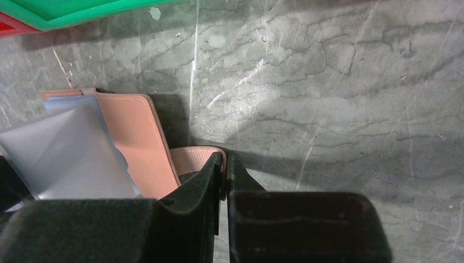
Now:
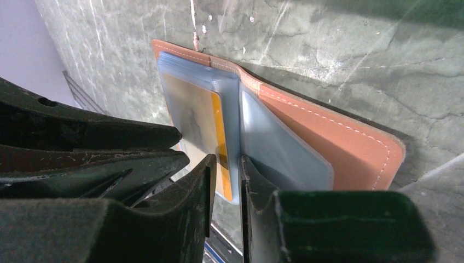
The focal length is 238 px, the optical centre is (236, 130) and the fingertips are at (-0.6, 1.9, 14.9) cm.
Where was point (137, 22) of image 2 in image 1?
[29, 86]
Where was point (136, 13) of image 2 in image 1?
[27, 79]
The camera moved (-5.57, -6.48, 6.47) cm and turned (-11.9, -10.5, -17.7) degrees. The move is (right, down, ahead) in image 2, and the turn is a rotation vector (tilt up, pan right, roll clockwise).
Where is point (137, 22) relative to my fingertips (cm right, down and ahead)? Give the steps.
In image 1: (29, 86)
Lens distortion: small
With the camera's turn undone = (29, 86) rotated by (11.9, 10.5, 17.7) degrees = (110, -12)
Disparity in y = -12 - 22 = -34 px
Pixels from centre = -12 - 130 = -142 px
Depth = (focal length * move down - pixels from centre * move ahead) / disparity = (238 * (-6.48) - (-142) * 6.47) / (-34) = (-1542.24 - (-918.74)) / (-34) = -623.5 / (-34) = 18.3 cm
Right of the camera = (x - centre x) * depth / focal length = (137 - 236) * 18.3 / 238 = -7.6 cm
Down from the camera = (y - centre y) * depth / focal length = (22 - 130) * 18.3 / 238 = -8.3 cm
Offset = (right, down, depth) - fingertips = (-7.6, -8.3, 18.3) - (-0.6, 1.9, 14.9) = (-7.0, -10.2, 3.4) cm
Between the fingers? no
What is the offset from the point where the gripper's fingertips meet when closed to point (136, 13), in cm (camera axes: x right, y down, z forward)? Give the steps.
In image 1: (27, 79)
Lens distortion: small
With the camera's turn undone = (27, 79) rotated by (11.9, 10.5, 17.7) degrees = (110, -19)
Disparity in y = -19 - 13 = -32 px
Pixels from centre = -19 - 130 = -149 px
Depth = (focal length * move down - pixels from centre * move ahead) / disparity = (238 * (-6.48) - (-149) * 6.47) / (-32) = (-1542.24 - (-964.03)) / (-32) = -578.21 / (-32) = 18.1 cm
Right of the camera = (x - centre x) * depth / focal length = (136 - 236) * 18.1 / 238 = -7.6 cm
Down from the camera = (y - centre y) * depth / focal length = (13 - 130) * 18.1 / 238 = -8.9 cm
Offset = (right, down, depth) - fingertips = (-7.6, -8.9, 18.1) - (-0.6, 1.9, 14.9) = (-7.0, -10.8, 3.2) cm
Between the fingers? no
